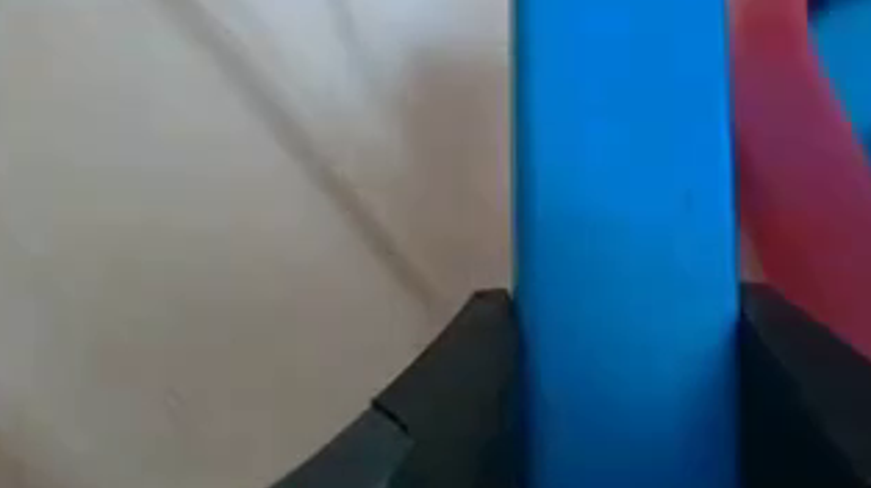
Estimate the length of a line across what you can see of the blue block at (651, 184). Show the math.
Real size ≈ 2.3 cm
Edges: (513, 189), (732, 182)
Size in pixels = √((732 - 513)² + (189 - 182)²) = 219 px
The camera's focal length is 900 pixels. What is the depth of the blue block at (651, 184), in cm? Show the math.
Distance from the camera = focal length · real size / size in pixels = 900 · 2.3 / 219 = 9.5 cm
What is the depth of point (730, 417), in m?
0.087
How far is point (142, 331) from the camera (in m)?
0.170
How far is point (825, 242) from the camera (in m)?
0.156
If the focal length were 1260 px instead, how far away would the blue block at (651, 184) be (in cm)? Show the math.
Distance from the camera = focal length · real size / size in pixels = 1260 · 2.3 / 219 = 13.2 cm
